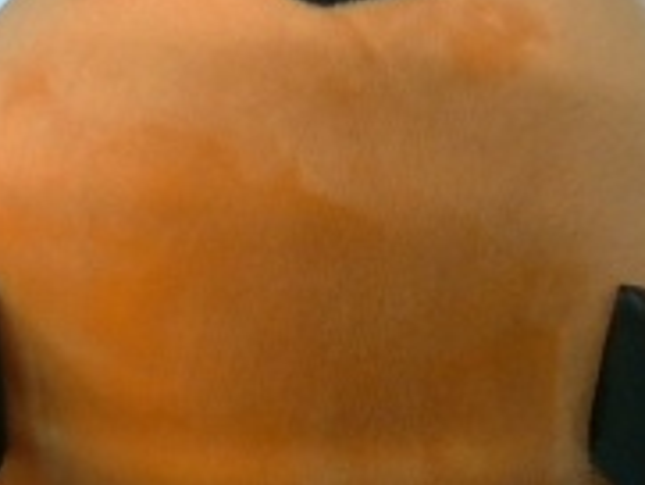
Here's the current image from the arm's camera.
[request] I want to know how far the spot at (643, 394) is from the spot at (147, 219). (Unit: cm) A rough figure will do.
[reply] That's roughly 6cm.
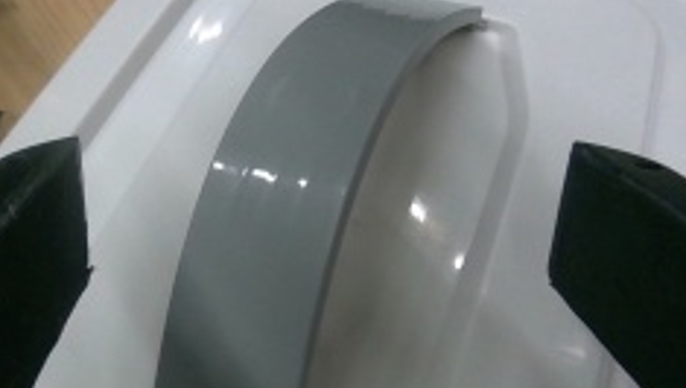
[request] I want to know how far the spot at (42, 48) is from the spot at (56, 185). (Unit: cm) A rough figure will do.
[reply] That's roughly 29cm.
